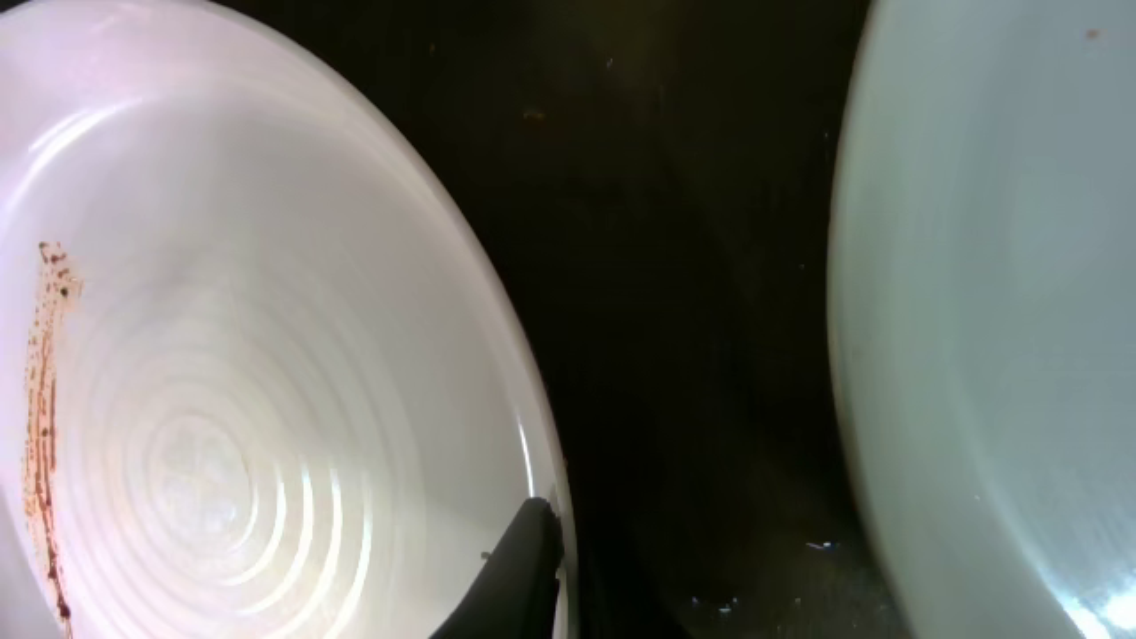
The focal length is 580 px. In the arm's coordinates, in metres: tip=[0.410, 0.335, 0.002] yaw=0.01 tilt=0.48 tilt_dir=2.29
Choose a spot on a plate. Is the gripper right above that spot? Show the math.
Plate: pixel (277, 433)
Going straight down, the gripper lands at: (578, 508)
Offset right in the image ≈ -0.068 m
Offset up in the image ≈ 0.007 m
Image right, in the arm's axes = (cos(yaw), sin(yaw)) = (cos(0.01), sin(0.01)) = (1.000, 0.010)
Image up, in the arm's axes = (-sin(yaw), cos(yaw)) = (-0.010, 1.000)
Move = offset right × image right + offset up × image up = -0.068 × (1.000, 0.010) + 0.007 × (-0.010, 1.000) = (-0.068, 0.006) m
Target = tip + move = (0.410, 0.335) + (-0.068, 0.006) = (0.342, 0.341) m
Length of the move = √((-0.068)² + 0.006²) = 0.068 m
Lined up (within 0.02 m)? 0.068 ≥ 0.02, so no
